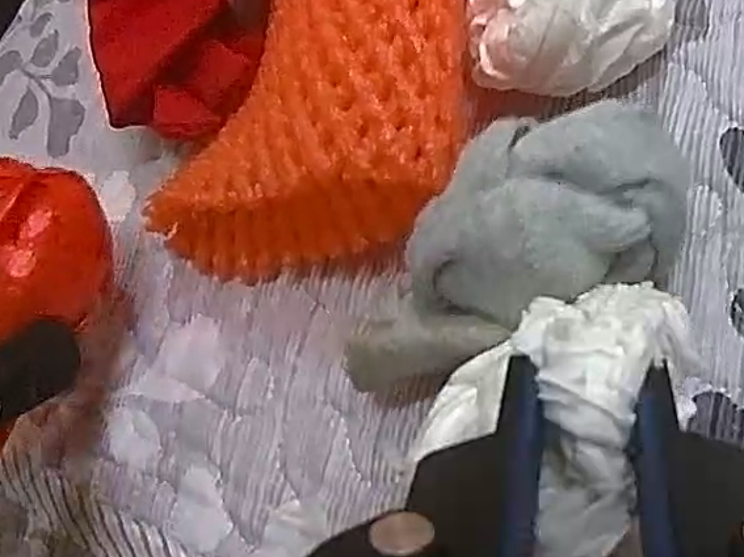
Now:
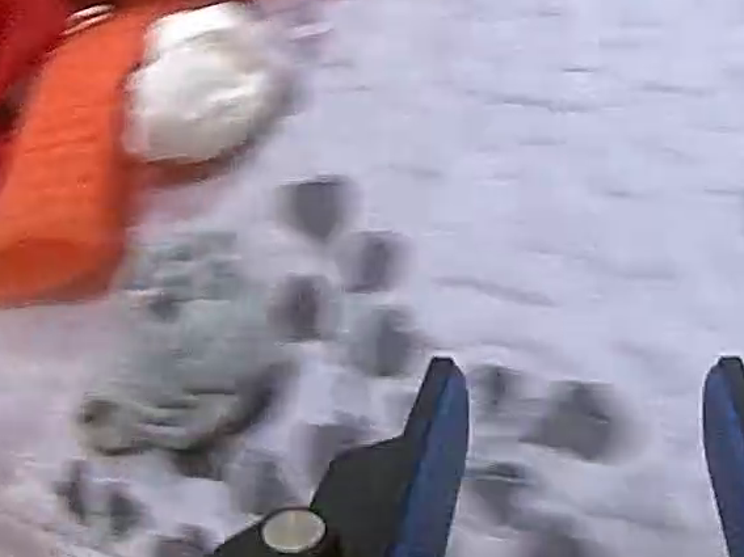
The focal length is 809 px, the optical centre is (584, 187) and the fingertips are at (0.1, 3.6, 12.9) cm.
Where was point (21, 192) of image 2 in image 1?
[312, 118]
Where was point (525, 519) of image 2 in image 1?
out of view
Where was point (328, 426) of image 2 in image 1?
out of view
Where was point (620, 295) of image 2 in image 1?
out of view
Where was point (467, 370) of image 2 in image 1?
out of view
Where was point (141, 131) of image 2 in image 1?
[518, 43]
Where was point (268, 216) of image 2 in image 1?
[701, 174]
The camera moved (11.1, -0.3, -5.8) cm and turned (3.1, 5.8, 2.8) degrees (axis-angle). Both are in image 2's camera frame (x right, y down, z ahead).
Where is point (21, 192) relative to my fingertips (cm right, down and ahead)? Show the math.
Match in image 1: (312, 118)
Lens distortion: too large to triangulate
Estimated depth ≈ 23.1 cm
Right of the camera ≈ -19.6 cm
Down from the camera ≈ 0.1 cm
Offset = (right, down, depth) - fingertips = (-19.6, 0.1, 23.1) - (0.1, 3.6, 12.9) = (-19.7, -3.5, 10.2) cm
Between the fingers? no
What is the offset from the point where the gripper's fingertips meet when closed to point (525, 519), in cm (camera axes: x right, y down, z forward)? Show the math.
Match in image 1: out of view, so can't triangulate
Estimated depth ≈ 19.0 cm
Right of the camera ≈ -1.5 cm
Down from the camera ≈ 8.3 cm
Offset = (right, down, depth) - fingertips = (-1.5, 8.3, 19.0) - (0.1, 3.6, 12.9) = (-1.6, 4.7, 6.1) cm
Between the fingers? no
